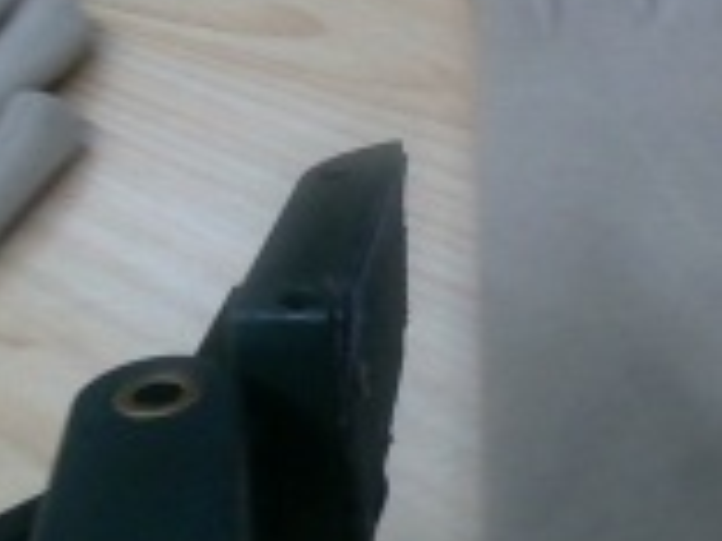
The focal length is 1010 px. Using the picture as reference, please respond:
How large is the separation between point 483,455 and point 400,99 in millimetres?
84

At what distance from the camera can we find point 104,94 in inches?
8.95

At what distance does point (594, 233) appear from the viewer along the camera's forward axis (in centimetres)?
17.9

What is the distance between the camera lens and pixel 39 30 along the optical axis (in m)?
0.221

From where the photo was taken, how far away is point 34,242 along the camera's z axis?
207 mm

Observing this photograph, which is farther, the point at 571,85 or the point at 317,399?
the point at 571,85

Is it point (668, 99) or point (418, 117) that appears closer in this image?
point (668, 99)

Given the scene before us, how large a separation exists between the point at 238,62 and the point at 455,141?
55mm

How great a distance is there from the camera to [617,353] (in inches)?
6.66

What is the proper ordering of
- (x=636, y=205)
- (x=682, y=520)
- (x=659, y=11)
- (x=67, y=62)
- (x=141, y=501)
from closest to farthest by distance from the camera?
1. (x=141, y=501)
2. (x=682, y=520)
3. (x=636, y=205)
4. (x=659, y=11)
5. (x=67, y=62)

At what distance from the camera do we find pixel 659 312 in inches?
6.68

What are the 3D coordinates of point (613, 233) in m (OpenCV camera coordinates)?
(0.046, -0.007, 0.178)

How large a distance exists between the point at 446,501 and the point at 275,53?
0.368 ft

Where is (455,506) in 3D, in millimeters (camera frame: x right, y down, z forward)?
(16, 39, 169)

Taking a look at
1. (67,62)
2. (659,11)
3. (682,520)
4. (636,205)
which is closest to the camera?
(682,520)

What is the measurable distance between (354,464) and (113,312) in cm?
12.4

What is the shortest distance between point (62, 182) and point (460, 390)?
0.095 metres

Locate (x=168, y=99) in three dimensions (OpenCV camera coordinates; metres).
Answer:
(-0.041, -0.038, 0.224)

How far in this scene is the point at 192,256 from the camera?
20.1cm

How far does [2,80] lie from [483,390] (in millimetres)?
118

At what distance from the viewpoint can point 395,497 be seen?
0.560ft

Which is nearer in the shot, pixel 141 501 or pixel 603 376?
pixel 141 501

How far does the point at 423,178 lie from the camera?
20.6 cm
